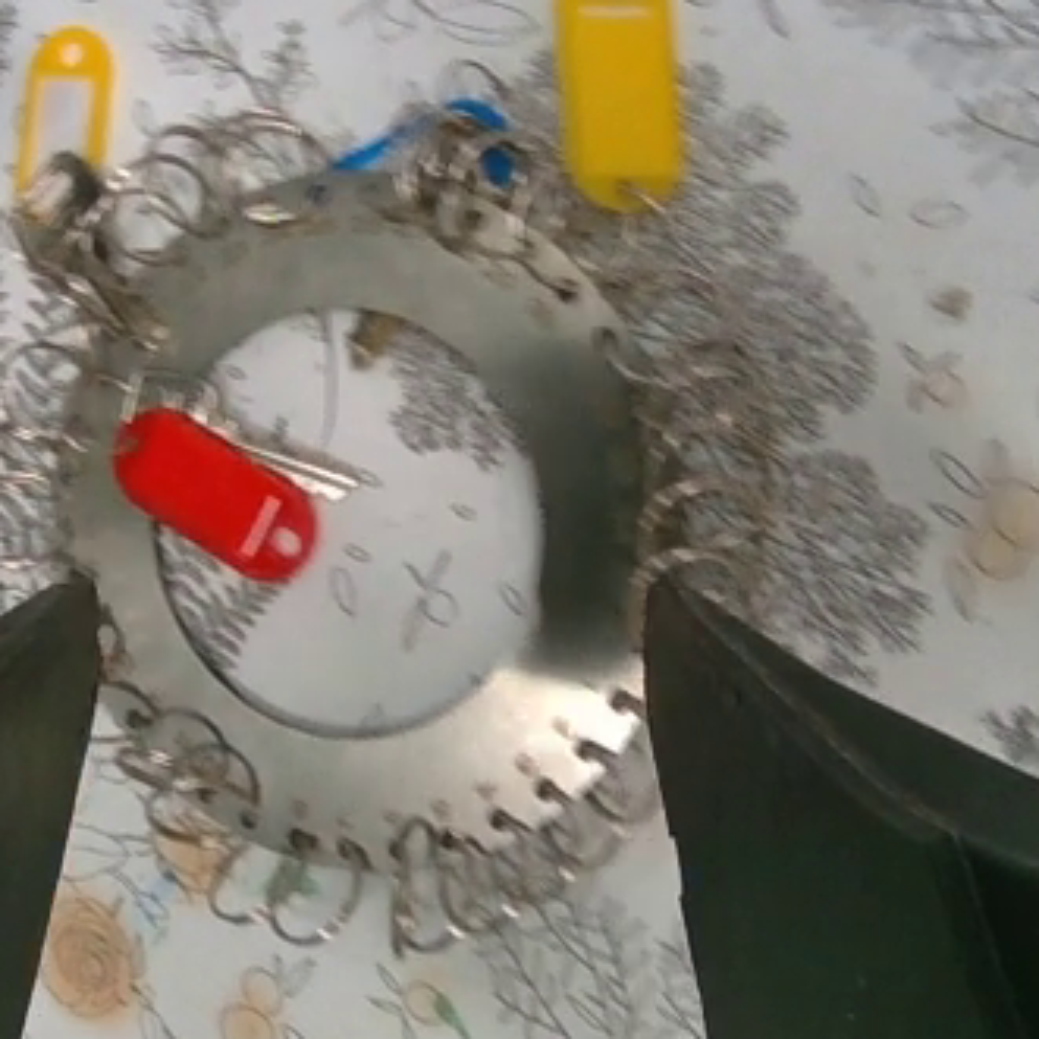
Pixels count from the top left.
Input: Does the yellow key at [619, 73] need to move down or up in the image so that it reaches the red key at [215, 494]?
Output: down
Input: Against the red key at [215, 494], is the yellow key at [619, 73] positioned right or left in this shot?
Output: right
Input: Is the red key at [215, 494] too wide to grasp if the fingers open to 10 mm? (yes/no)
Output: yes
